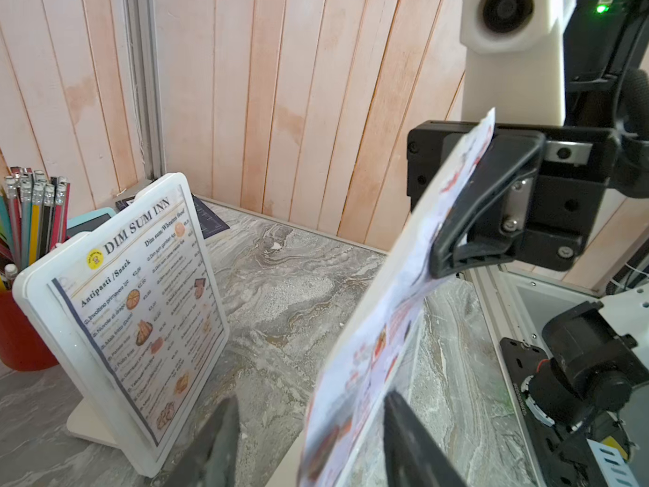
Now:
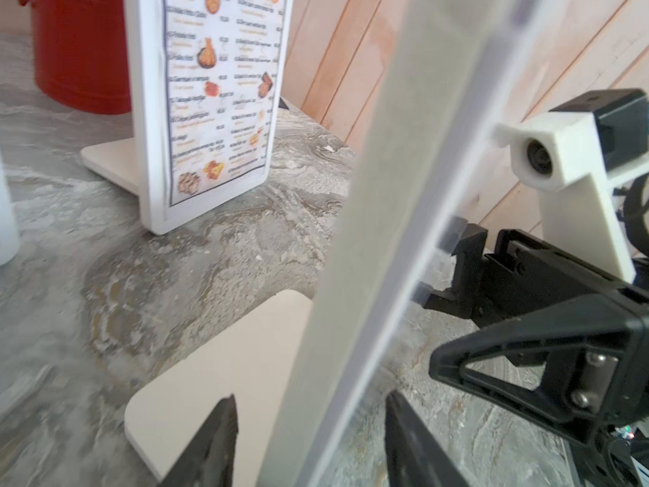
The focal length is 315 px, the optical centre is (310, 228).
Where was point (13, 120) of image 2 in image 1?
[0, 423]
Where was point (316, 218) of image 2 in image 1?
[282, 349]
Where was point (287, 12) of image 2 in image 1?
[195, 225]
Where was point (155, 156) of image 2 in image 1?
[132, 434]
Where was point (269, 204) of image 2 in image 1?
[239, 362]
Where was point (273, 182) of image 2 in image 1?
[236, 330]
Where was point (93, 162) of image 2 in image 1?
[78, 434]
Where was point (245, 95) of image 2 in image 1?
[186, 312]
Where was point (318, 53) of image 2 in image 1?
[237, 151]
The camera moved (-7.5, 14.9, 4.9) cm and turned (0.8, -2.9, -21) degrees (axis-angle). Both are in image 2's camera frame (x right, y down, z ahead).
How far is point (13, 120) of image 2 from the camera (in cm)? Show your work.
In image 1: (0, 423)
Lens distortion: small, but non-square pixels can throw off triangulation
Depth ≈ 26.7 cm
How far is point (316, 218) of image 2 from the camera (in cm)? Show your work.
In image 1: (282, 349)
Lens distortion: small, but non-square pixels can throw off triangulation
Depth ≈ 37.4 cm
